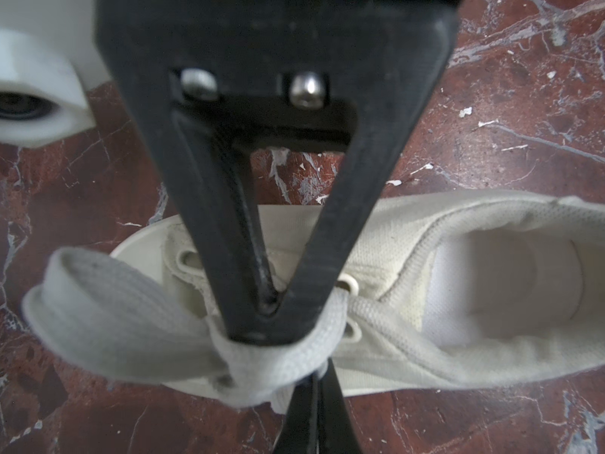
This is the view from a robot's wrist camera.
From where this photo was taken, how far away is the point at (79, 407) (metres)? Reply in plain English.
About 0.186 m from the camera.
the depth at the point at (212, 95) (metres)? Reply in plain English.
0.052 m or so.
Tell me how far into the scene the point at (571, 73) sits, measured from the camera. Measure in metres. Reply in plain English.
Around 0.147 m.
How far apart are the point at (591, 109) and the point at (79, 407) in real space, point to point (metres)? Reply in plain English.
roughly 0.377 m
